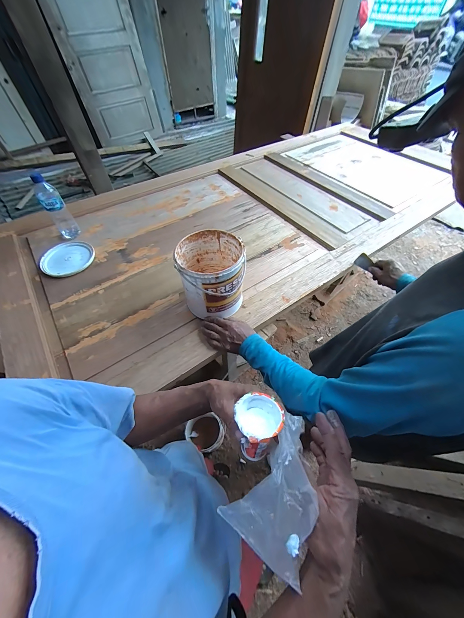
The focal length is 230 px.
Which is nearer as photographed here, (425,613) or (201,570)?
(201,570)

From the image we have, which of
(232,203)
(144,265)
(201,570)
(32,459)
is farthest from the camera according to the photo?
(232,203)

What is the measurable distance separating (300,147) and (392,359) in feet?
5.23

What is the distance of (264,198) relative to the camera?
3.547 ft

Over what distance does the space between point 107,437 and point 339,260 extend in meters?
0.85

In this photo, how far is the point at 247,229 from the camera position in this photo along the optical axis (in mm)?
956

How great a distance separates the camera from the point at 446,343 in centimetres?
23.1

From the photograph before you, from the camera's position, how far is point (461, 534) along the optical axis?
800 millimetres

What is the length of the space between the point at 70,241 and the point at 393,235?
1.27m

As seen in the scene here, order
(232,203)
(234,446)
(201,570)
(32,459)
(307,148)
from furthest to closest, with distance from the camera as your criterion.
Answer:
(307,148)
(234,446)
(232,203)
(201,570)
(32,459)

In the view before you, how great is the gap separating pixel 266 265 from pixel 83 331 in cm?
62.0

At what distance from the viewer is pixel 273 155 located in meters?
1.37

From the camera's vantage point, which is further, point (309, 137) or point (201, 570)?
point (309, 137)

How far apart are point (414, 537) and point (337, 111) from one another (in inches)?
114.66

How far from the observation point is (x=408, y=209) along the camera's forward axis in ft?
3.40

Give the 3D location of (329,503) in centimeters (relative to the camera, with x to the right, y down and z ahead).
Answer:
(11.9, 23.8, 28.1)

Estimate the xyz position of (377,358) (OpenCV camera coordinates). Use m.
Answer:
(0.206, 0.070, 0.326)

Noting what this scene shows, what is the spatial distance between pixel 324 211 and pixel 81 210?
3.504ft

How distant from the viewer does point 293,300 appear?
0.73 m

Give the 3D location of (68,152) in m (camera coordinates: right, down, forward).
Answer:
(-1.486, -1.415, 2.084)

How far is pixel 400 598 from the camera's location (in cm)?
90.4

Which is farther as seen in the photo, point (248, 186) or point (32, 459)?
point (248, 186)

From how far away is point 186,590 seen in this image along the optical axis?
24.0 centimetres
